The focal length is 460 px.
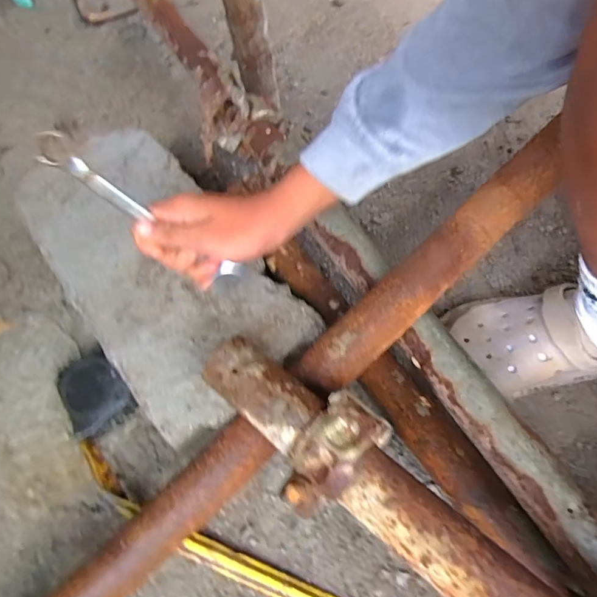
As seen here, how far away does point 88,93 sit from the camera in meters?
0.818

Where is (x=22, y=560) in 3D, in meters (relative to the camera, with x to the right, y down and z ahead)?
(-0.285, 0.271, 0.478)

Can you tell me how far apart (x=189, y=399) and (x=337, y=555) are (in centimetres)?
22.1

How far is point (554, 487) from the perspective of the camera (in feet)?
1.186

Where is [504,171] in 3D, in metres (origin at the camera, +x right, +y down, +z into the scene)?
(0.192, -0.119, 0.428)

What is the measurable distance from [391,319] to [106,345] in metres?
0.279

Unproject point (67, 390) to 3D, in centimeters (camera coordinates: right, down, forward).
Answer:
(-25.1, 10.0, 50.3)

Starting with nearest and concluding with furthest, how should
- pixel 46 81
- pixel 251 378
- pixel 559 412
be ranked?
1. pixel 251 378
2. pixel 559 412
3. pixel 46 81

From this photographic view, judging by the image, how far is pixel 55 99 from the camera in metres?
0.809

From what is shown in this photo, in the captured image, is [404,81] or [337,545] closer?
[404,81]

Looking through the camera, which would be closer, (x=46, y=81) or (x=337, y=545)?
(x=337, y=545)

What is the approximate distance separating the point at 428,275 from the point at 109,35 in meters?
0.809

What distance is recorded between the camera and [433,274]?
1.336 feet

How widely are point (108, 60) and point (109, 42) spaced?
0.165ft

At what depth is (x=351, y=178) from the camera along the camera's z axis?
377 millimetres

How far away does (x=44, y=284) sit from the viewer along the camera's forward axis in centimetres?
62.4

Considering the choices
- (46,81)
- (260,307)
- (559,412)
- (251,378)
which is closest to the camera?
(251,378)

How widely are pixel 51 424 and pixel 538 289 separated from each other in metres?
0.611

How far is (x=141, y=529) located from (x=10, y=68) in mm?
852

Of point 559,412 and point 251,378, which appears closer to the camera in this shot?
point 251,378

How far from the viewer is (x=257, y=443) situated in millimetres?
390

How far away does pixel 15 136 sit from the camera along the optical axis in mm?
768

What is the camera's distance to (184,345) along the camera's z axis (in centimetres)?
44.6
